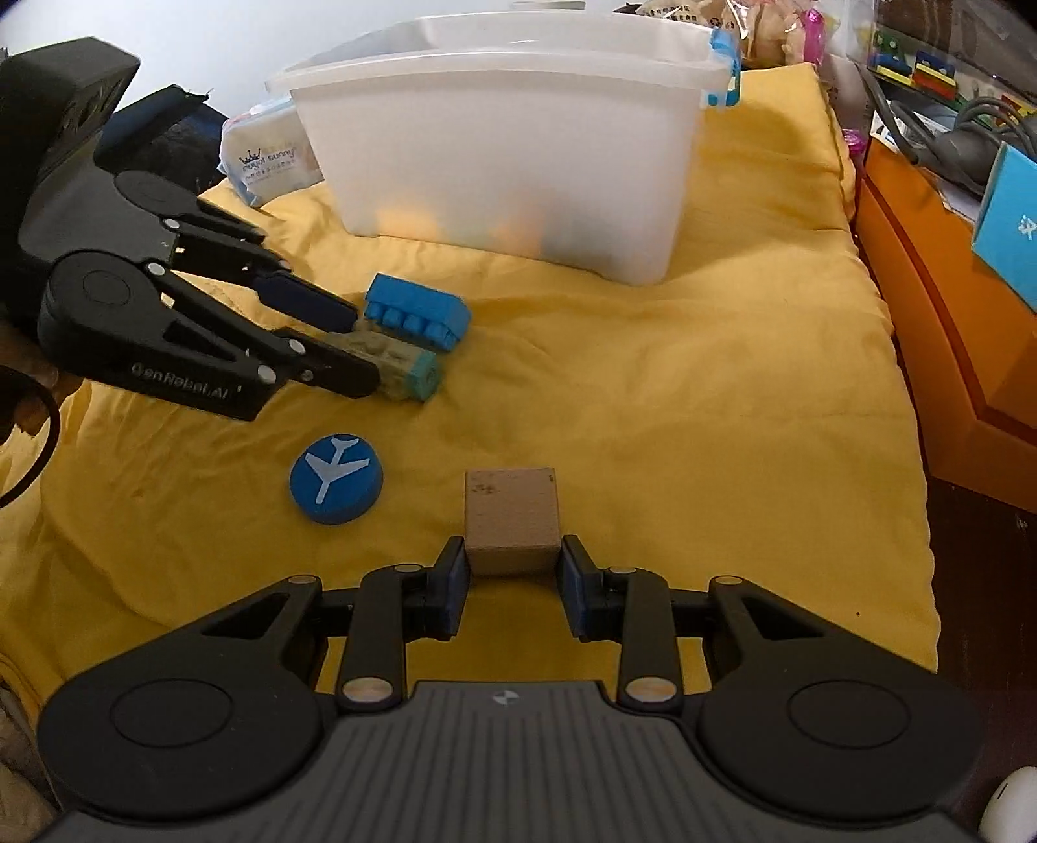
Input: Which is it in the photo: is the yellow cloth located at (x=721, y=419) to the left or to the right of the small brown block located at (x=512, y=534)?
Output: Right.
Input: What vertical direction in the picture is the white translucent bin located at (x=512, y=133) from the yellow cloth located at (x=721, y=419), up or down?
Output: Up.
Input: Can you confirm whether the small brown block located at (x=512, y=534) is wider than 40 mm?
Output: No.
